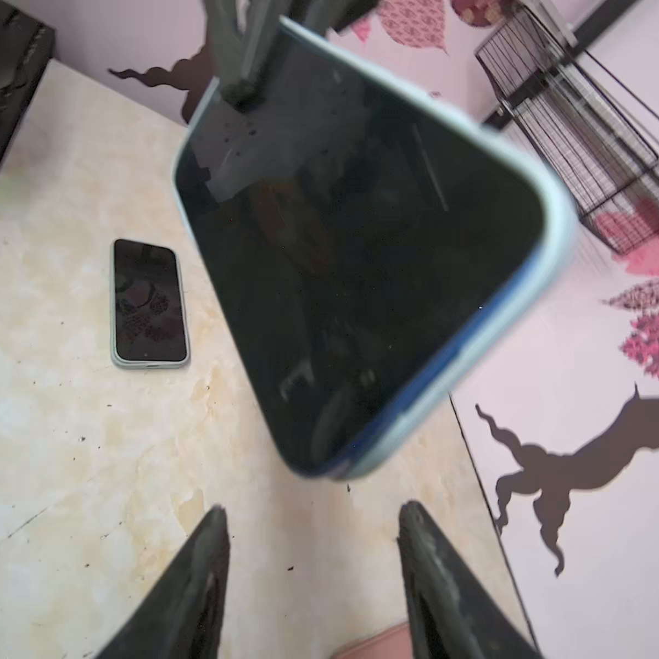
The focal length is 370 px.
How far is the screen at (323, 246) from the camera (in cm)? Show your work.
Physical size ≈ 7.4 cm
Opposite edges: (234, 341), (454, 109)
Apparent size = √((454 - 234)² + (341 - 109)²) = 320 px
Distance = focal length · physical size / apparent size = 370 · 7.4 / 320 = 8.6 cm
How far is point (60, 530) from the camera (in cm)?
27.6
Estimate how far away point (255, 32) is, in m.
0.128
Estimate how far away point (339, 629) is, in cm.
36.4
